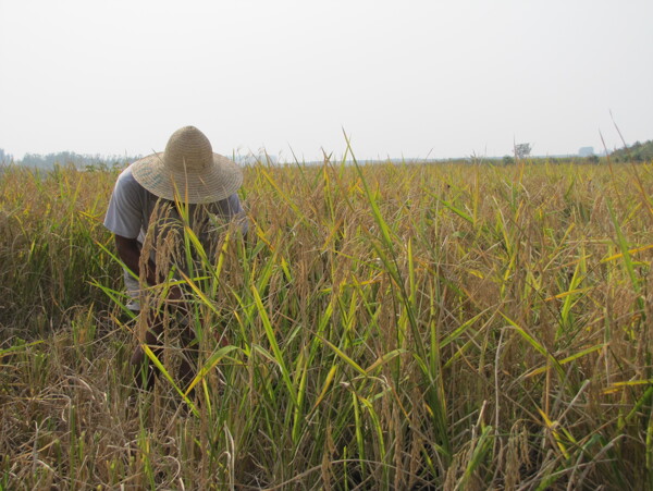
The depth of the straw hat @ (188, 170) is 2.8 m.
The estimated depth of the gray shirt @ (144, 205) from the camera is 2.9 m.
Between the point at (161, 170) and the bent-over person @ (163, 220), the distance is 0.2 m.
Between the straw hat @ (188, 170) and the point at (509, 367), the distance is 1.4 m.
In this image, the depth of the bent-over person @ (163, 220) is roughly 2.7 m.
Seen from the camera, of the point at (431, 244) and the point at (182, 166) the further one is the point at (182, 166).
Taking depth into account, the point at (431, 244) and the gray shirt @ (144, 205) are 1.3 m apart.
